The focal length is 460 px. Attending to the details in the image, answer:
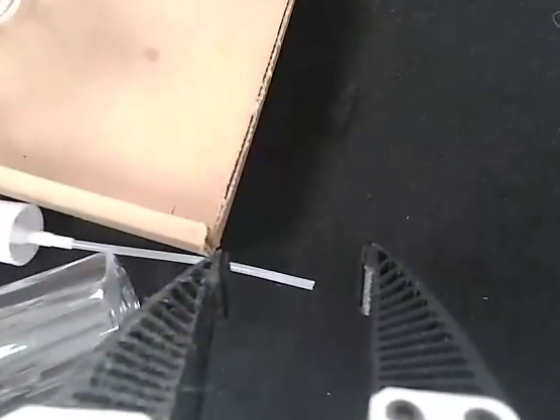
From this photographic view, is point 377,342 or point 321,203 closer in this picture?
point 377,342

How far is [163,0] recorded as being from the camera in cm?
19.7

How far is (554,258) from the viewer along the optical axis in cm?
19.5

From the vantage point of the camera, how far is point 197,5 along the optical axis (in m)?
0.198

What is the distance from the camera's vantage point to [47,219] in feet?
0.592

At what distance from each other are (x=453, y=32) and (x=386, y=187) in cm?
8.0

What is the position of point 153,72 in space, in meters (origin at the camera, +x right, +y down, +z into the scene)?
(-0.053, -0.058, 0.192)

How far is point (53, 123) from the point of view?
0.186 metres

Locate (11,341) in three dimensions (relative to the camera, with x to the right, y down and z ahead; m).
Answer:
(-0.098, 0.048, 0.166)

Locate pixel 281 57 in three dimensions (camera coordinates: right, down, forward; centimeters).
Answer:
(0.1, -6.7, 20.1)

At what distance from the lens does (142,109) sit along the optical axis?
189mm

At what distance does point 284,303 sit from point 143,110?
98 millimetres

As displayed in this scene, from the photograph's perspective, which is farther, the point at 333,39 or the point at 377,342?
the point at 333,39

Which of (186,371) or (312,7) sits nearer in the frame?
(186,371)

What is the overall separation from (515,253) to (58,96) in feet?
0.657

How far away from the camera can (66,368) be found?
16.7 cm

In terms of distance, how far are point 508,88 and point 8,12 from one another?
0.218 metres

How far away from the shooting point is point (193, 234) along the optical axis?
0.438ft

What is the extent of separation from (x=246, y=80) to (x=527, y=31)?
0.131 metres

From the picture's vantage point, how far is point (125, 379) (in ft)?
0.287

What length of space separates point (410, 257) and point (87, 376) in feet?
0.453
